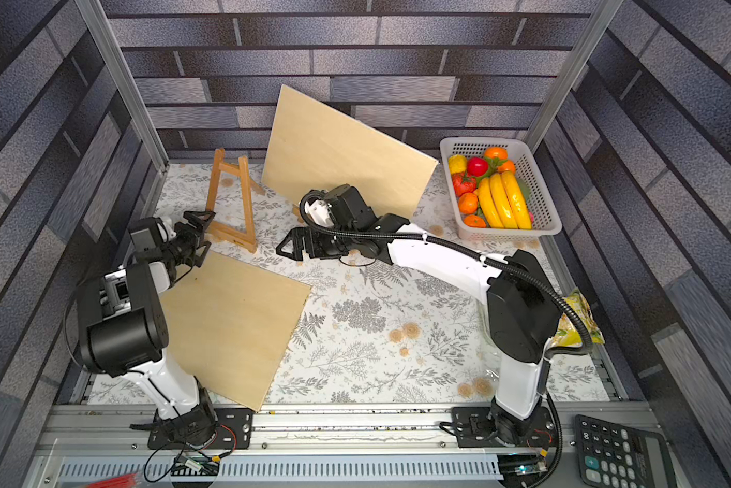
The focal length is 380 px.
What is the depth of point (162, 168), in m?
1.256
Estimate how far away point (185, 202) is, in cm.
112.9
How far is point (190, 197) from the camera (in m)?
1.144
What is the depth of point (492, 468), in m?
0.720
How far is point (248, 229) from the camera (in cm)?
97.5
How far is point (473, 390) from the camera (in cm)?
80.6
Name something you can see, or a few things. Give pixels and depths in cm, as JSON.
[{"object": "white plastic fruit basket", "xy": [495, 189], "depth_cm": 102.7}, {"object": "yellow toy lemon", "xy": [457, 163], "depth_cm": 113.7}, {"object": "red toy tomato", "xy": [462, 186], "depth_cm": 109.1}, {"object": "yellow toy bananas", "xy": [504, 205], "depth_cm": 100.4}, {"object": "small orange toy tangerine", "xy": [468, 202], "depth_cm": 105.7}, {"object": "red toy apple", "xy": [477, 166], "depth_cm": 110.0}]
